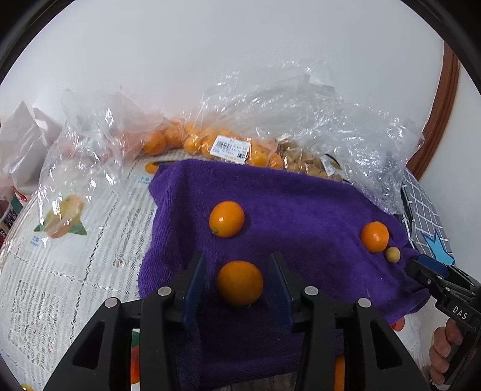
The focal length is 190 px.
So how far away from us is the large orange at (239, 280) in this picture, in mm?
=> The z-distance from the camera to the large orange at (239, 280) is 118 millimetres.
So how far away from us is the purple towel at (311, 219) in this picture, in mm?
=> The z-distance from the camera to the purple towel at (311, 219) is 224 millimetres.
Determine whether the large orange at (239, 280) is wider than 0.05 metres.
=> no
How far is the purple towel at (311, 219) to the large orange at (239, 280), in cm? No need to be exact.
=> The real-world distance between the purple towel at (311, 219) and the large orange at (239, 280) is approximately 14 centimetres.
